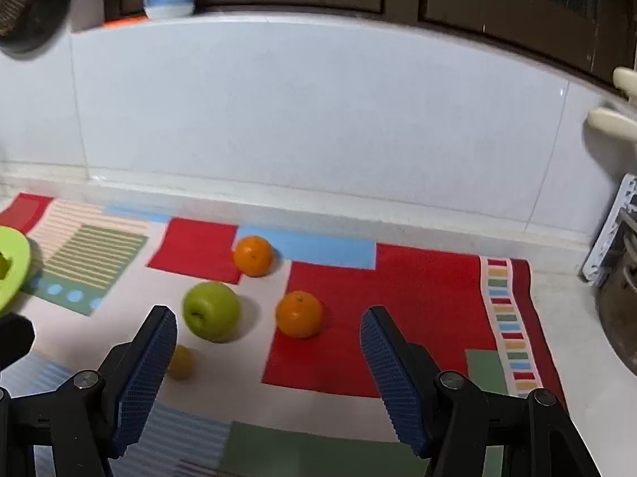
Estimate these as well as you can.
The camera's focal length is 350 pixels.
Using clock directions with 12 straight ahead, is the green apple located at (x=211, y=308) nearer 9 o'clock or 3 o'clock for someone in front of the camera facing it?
3 o'clock
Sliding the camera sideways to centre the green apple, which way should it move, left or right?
left
